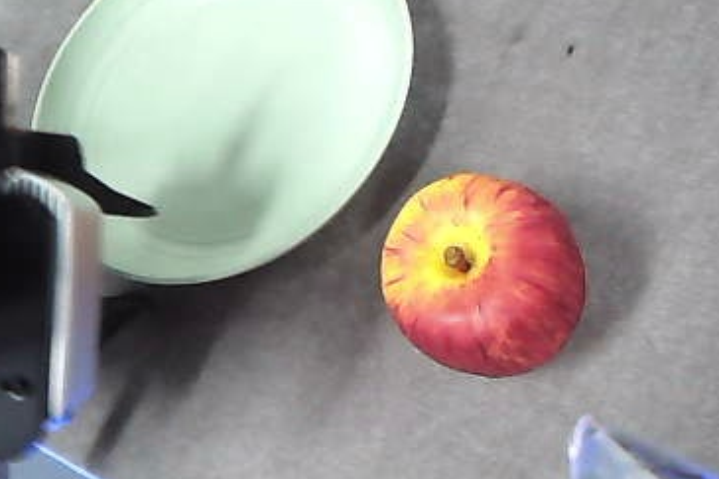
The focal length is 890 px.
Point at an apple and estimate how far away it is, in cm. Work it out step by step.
Position in the image: (481, 255)
Endpoints: (390, 228), (575, 320)
Span in pixels = √((575 − 390)² + (320 − 228)²) = 207 px
Actual span ≈ 7.0 cm
Distance = focal length × actual span ÷ span in pixels = 890 × 7.0 ÷ 207 = 30.1 cm
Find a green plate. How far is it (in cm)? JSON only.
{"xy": [227, 85], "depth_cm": 45.1}
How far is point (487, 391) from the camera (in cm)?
34.4
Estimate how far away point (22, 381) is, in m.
0.258
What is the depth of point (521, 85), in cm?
38.7
